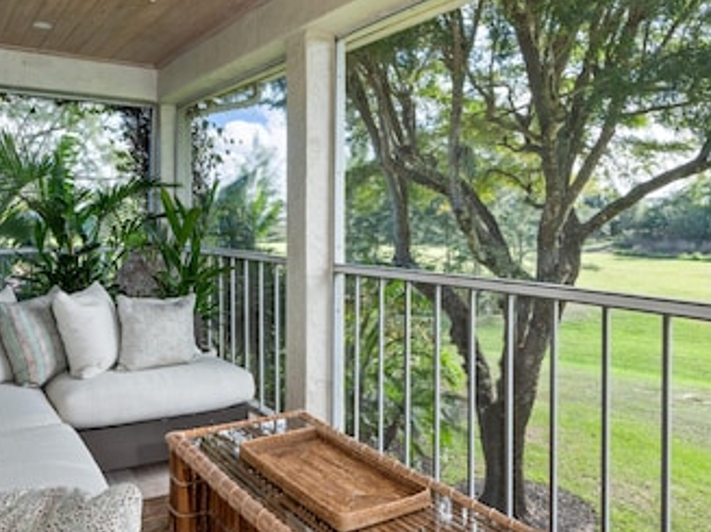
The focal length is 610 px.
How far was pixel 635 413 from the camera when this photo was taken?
6.86 feet

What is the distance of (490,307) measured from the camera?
2.61 metres

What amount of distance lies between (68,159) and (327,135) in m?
2.47

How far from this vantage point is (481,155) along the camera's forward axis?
2601mm

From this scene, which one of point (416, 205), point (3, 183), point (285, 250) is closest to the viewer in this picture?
point (416, 205)

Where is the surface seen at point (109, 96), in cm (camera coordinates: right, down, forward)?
(-196, -135, 466)

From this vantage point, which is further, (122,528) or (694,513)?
(694,513)

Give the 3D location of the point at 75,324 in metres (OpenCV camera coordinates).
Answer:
(-1.32, 0.27, 2.79)

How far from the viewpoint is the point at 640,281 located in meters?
2.01

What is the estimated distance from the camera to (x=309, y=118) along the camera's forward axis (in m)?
3.05

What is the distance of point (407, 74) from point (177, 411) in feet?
6.34

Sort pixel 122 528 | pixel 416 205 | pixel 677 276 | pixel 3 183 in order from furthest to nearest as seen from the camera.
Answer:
pixel 3 183
pixel 416 205
pixel 677 276
pixel 122 528

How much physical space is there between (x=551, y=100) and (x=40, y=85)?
3.77 meters

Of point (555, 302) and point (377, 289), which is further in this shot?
point (377, 289)

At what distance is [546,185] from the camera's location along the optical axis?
2348 millimetres

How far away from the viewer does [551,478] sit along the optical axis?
223cm

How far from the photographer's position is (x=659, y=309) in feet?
6.05

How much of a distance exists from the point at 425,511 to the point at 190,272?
2.64 m

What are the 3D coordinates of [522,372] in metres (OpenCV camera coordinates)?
(0.65, 0.41, 2.50)

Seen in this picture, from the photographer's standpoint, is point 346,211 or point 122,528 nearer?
point 122,528

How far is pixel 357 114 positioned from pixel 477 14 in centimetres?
82

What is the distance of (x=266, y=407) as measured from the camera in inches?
159

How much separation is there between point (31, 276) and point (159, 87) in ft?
5.95
